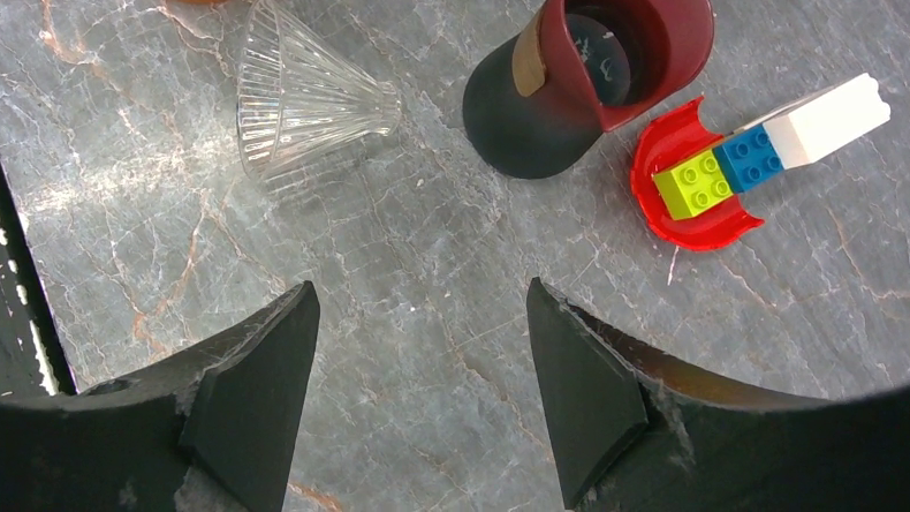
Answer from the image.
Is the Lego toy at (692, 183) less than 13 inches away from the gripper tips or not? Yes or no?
Yes.
